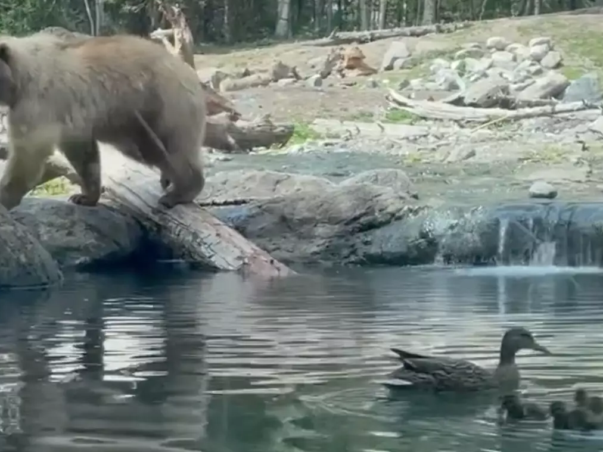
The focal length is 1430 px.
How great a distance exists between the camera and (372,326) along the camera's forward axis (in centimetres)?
862

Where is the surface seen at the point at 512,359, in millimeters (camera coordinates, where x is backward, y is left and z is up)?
(-6238, -912, -581)

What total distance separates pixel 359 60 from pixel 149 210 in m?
15.4

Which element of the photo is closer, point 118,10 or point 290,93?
point 290,93

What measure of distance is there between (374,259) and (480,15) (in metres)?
29.4

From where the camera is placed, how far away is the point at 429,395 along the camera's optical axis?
5977 mm

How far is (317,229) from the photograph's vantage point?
45.0ft

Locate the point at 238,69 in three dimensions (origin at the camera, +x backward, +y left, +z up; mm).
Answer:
(-29015, 1271, 3157)

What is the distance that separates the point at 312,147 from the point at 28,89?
893 cm

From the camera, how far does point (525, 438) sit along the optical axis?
512 cm

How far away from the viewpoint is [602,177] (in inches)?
662

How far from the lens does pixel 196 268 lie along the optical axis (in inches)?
497

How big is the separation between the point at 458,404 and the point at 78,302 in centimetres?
489

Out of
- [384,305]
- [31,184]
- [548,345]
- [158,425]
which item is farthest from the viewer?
[31,184]

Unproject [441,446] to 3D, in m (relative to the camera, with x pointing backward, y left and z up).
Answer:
(-4.99, -0.49, -0.77)

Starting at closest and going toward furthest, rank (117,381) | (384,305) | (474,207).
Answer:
(117,381), (384,305), (474,207)

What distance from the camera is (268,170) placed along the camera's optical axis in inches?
671

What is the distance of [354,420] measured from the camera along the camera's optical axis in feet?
18.0

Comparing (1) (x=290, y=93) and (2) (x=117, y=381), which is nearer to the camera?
(2) (x=117, y=381)

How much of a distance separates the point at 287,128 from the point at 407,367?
13301 millimetres

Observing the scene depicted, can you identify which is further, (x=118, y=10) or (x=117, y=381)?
(x=118, y=10)

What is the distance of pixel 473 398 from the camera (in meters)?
5.90

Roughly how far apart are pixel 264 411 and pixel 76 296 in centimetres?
524
